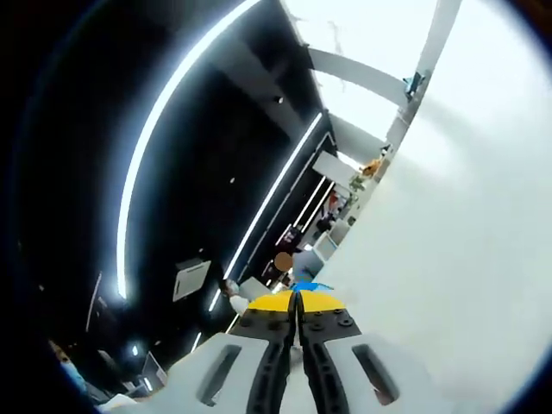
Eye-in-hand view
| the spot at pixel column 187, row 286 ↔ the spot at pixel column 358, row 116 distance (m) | 5.5 |
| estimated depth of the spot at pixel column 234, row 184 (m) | 3.2 |
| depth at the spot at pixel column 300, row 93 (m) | 3.1 |
